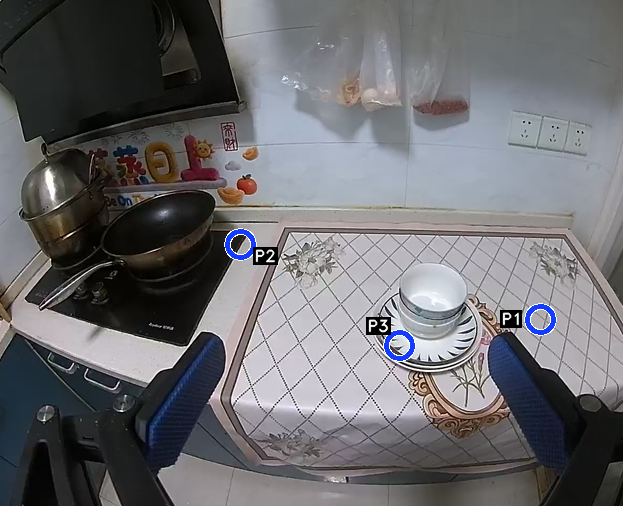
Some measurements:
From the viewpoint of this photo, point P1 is 21.0 inches away.
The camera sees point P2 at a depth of 33.4 inches.
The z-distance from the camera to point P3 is 20.4 inches.
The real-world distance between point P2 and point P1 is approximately 29.1 inches.
